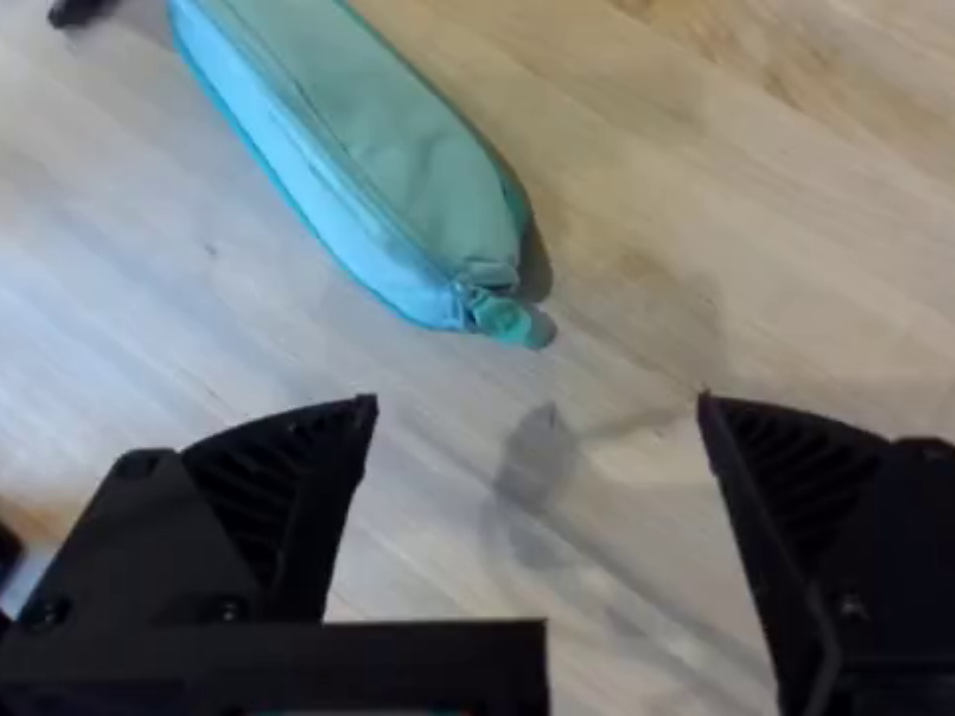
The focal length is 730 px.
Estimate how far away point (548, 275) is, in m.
0.35
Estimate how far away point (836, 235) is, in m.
0.33
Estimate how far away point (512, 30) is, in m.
0.36
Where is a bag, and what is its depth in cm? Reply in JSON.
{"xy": [355, 150], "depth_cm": 28.0}
